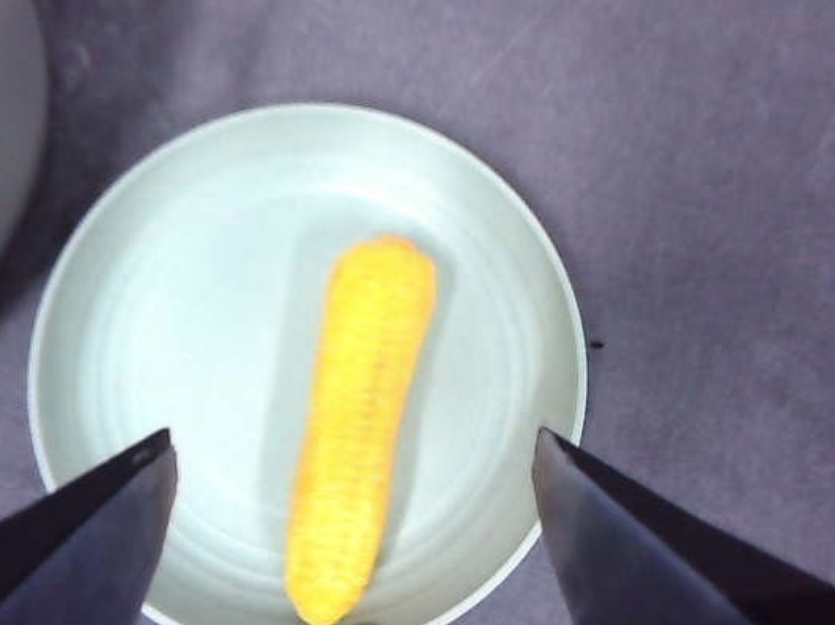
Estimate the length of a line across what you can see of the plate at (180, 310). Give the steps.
Actual span: about 20.0 cm
Edges: (142, 161), (483, 598)
Span in the image = sqrt((483 - 142)^2 + (598 - 161)^2) = 554 px
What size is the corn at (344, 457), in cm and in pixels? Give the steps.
Actual span: about 13.4 cm
Edges: (308, 623), (394, 237)
Span in the image = sqrt((394 - 308)^2 + (623 - 237)^2) = 395 px
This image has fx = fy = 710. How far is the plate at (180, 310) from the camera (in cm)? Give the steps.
Distance = focal length * actual span / span in the image = 710 * 20.0 / 554 = 25.6 cm
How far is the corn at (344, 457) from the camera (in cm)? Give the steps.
Distance = focal length * actual span / span in the image = 710 * 13.4 / 395 = 24.1 cm
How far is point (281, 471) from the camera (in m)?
0.27
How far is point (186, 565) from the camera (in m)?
0.26
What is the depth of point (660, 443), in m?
0.27
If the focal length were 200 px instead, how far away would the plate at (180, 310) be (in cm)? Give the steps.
Distance = focal length * actual span / span in the image = 200 * 20.0 / 554 = 7.2 cm
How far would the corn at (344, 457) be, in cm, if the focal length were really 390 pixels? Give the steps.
Distance = focal length * actual span / span in the image = 390 * 13.4 / 395 = 13.2 cm
